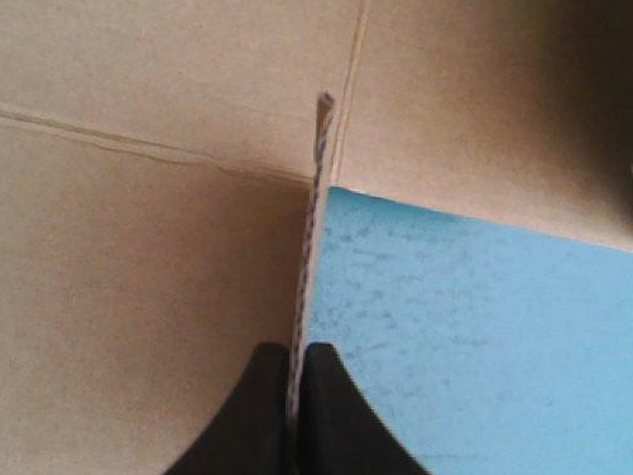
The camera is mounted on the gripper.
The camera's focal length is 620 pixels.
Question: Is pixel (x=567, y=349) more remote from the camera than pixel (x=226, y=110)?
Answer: Yes.

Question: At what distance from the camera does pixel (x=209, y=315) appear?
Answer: 22.4 cm.

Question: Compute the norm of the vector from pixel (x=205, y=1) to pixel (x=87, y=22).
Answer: 4.0 cm.

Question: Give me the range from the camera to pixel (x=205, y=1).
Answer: 21.5 cm.

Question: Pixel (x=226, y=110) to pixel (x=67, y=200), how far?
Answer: 6.3 cm.

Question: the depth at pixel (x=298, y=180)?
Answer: 22.7 cm.

